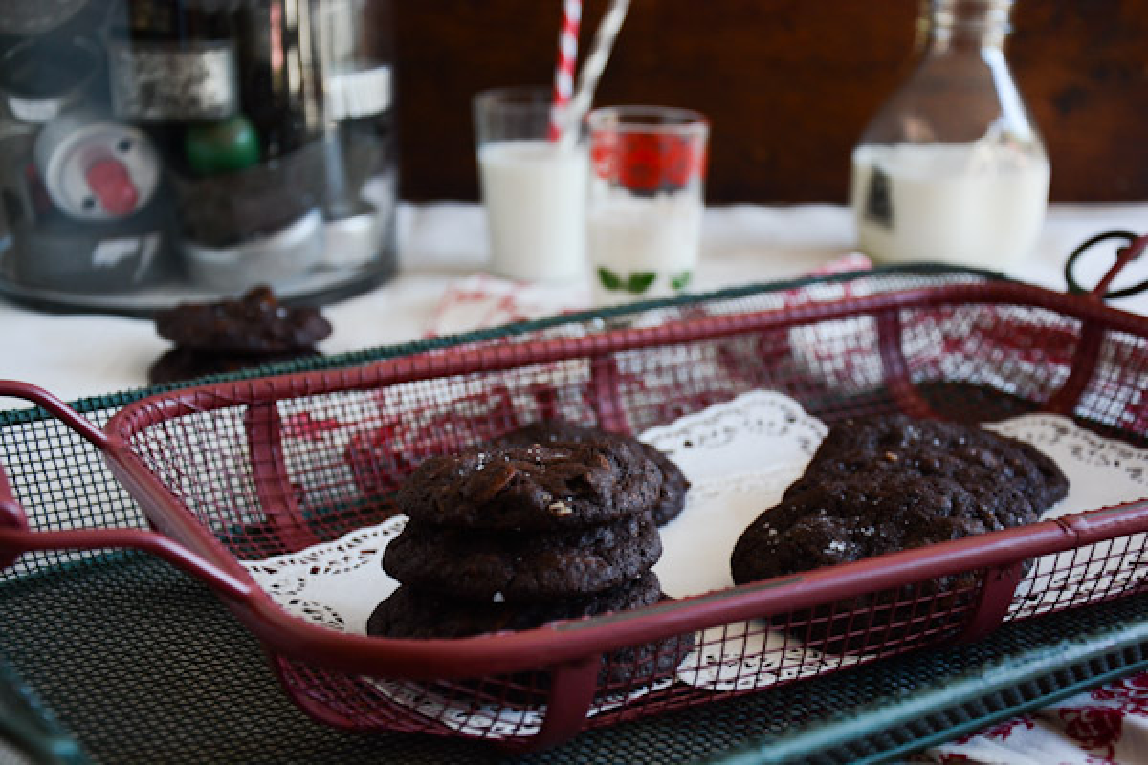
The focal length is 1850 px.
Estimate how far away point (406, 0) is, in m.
1.07
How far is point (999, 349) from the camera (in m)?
0.79
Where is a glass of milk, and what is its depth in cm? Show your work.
Location: (645, 199)
Opposite edges: (638, 297), (653, 108)
Apparent size = sqrt((653 - 638)**2 + (297 - 108)**2) = 190 px
True size ~ 9.0 cm
Distance from the camera = focal length * true size / apparent size = 1850 * 9.0 / 190 = 87.6 cm
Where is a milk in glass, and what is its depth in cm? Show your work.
Location: (948, 201)
Opposite edges: (852, 201), (1045, 203)
Apparent size = sqrt((1045 - 852)**2 + (203 - 201)**2) = 193 px
True size ~ 9.7 cm
Distance from the camera = focal length * true size / apparent size = 1850 * 9.7 / 193 = 93.0 cm
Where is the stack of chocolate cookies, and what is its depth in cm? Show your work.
Location: (532, 538)
Opposite edges: (383, 561), (678, 511)
Apparent size = sqrt((678 - 383)**2 + (561 - 511)**2) = 299 px
True size ~ 8.9 cm
Distance from the camera = focal length * true size / apparent size = 1850 * 8.9 / 299 = 55.1 cm
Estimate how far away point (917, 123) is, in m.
0.94
